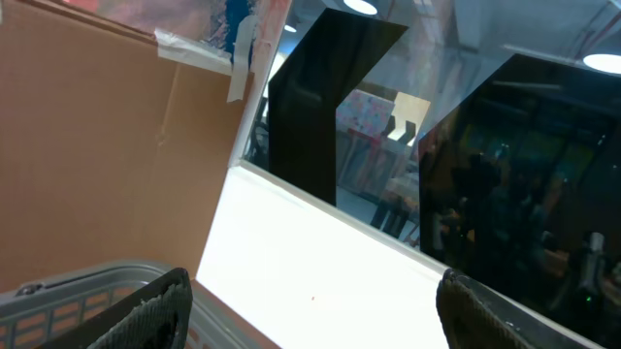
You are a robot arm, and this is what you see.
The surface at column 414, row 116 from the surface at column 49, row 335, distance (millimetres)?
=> about 679 mm
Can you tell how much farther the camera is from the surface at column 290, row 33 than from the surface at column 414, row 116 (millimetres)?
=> about 112 mm
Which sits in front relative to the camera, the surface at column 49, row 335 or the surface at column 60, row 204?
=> the surface at column 49, row 335
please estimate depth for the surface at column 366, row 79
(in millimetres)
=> about 683 mm
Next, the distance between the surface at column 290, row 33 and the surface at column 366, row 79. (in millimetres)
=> about 228 mm
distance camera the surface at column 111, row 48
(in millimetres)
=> about 473 mm
